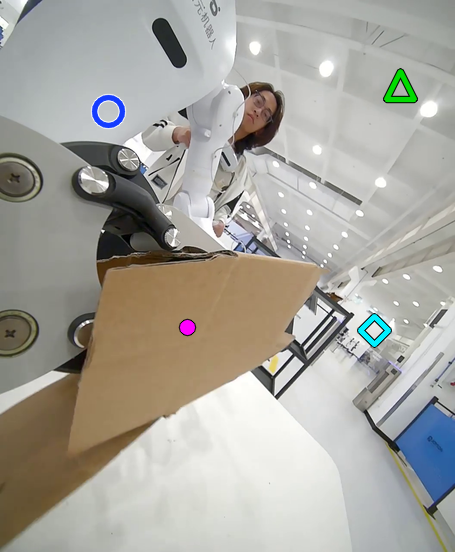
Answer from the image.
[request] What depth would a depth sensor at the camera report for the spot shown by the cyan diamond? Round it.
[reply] 4.6 meters.
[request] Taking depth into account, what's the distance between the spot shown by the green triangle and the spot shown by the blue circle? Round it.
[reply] 3.2 meters.
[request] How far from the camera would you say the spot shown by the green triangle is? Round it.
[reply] 2.1 meters.
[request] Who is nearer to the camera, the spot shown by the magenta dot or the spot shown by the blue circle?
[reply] The spot shown by the magenta dot.
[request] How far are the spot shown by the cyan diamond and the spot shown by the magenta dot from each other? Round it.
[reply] 5.8 meters.
